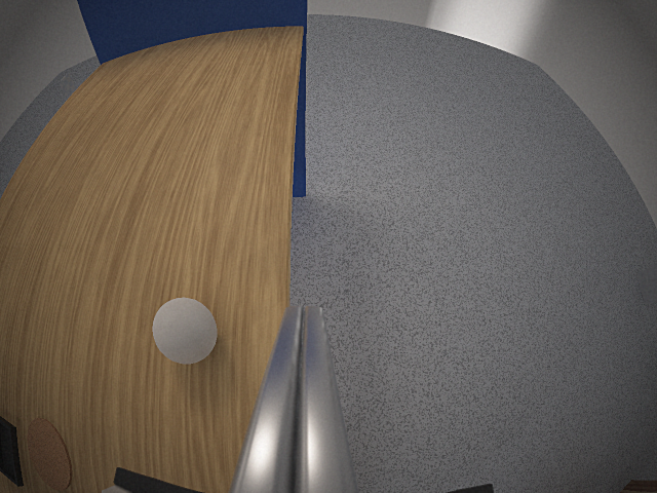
Please estimate how far pixel (570,375) lies from the ball seen at (185,331). (in inches) Tell me briefly.
Answer:
Going straight from pixel (570,375) to the ball seen at (185,331) covers 67 inches.
How far apart, point to point, are pixel (387,66) and pixel (352,89) (inches)? Tell me briefly.
Answer:
Taking depth into account, pixel (387,66) and pixel (352,89) are 26 inches apart.
How far back from the lens is pixel (387,66) (inches)? Tell me briefly.
Answer:
Measured from the camera, pixel (387,66) is 85 inches away.
Where along the depth axis is the ball seen at (185,331), counting from the camera (inches)? Tell me briefly.
Answer:
The distance from the camera to the ball seen at (185,331) is 7 inches.
